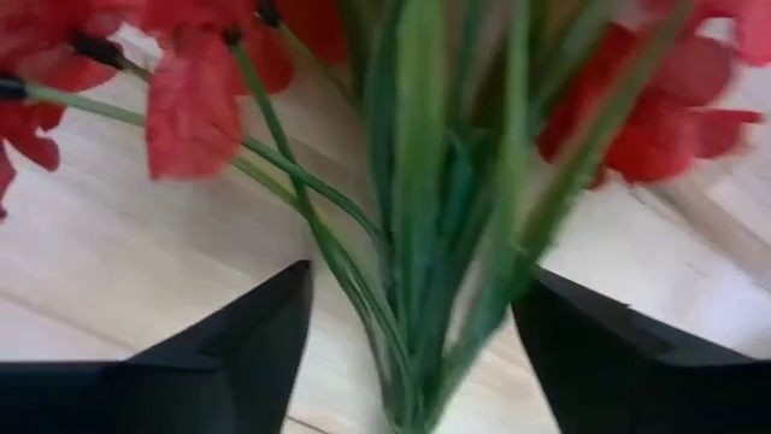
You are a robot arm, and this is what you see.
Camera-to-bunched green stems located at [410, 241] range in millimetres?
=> 80 millimeters
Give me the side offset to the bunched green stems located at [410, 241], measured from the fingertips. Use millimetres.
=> Left: 5 millimeters
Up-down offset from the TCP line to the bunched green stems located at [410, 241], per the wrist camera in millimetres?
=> Up: 22 millimeters
